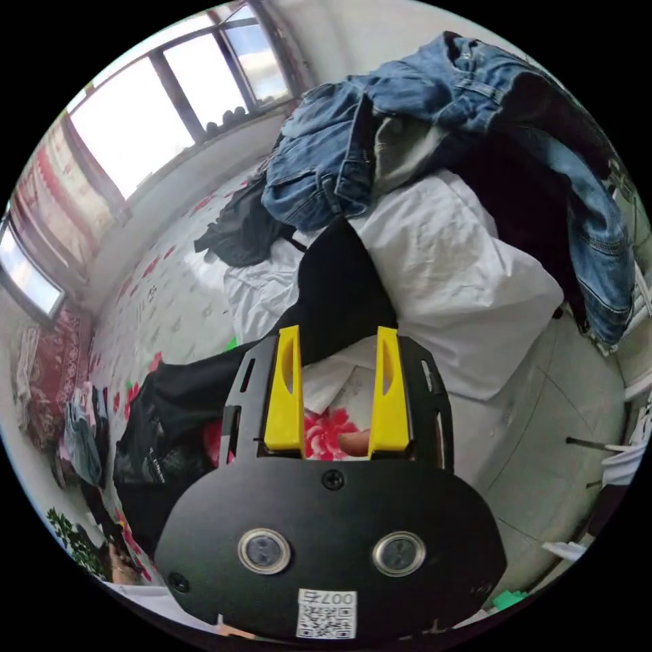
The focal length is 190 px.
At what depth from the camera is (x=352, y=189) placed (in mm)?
286

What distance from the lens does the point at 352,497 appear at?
0.040 meters

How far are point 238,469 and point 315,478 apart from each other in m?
0.024

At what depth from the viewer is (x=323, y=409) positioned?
0.362 meters

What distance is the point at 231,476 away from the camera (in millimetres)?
44

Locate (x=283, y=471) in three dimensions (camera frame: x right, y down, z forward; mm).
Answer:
(-13, 41, 46)

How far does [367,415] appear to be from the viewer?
1.137 ft

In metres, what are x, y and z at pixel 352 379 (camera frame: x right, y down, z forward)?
(0.052, 0.093, 0.371)

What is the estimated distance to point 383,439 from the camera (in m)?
0.061

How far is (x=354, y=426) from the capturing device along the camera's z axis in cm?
34.8

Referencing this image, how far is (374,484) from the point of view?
4.3cm

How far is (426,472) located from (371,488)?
18 millimetres

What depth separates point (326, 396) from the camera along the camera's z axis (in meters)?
0.365

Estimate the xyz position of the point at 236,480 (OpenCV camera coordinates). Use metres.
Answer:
(-0.027, 0.044, 0.043)
